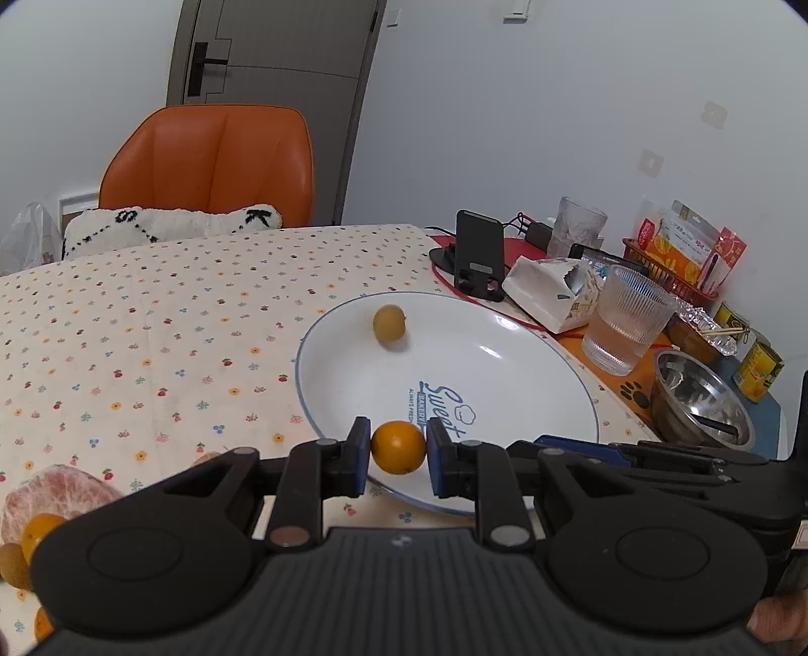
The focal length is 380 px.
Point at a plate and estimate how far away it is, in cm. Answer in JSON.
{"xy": [464, 365], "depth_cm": 30.2}
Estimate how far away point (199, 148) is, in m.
0.62
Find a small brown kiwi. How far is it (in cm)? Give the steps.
Pixel: (388, 320)
Edge pixels: (389, 305), (389, 341)
Size in the image = 341 - 305 = 36 px
Actual size ≈ 2.8 cm
Distance from the camera = focal length · actual size / size in the image = 380 · 2.8 / 36 = 29.6 cm
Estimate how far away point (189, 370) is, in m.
0.24
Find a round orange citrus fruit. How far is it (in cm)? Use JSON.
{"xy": [397, 445], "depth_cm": 13.6}
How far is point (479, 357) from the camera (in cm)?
30.8
